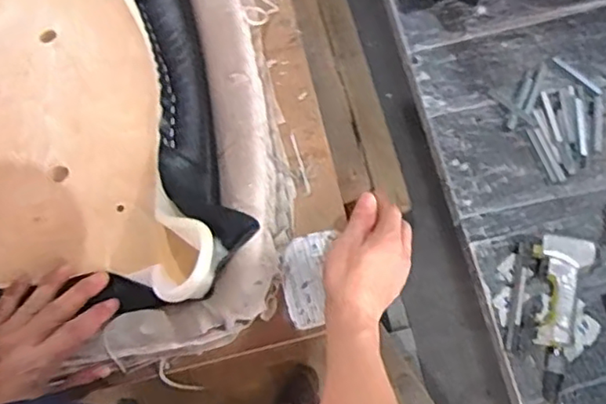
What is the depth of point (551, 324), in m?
0.92
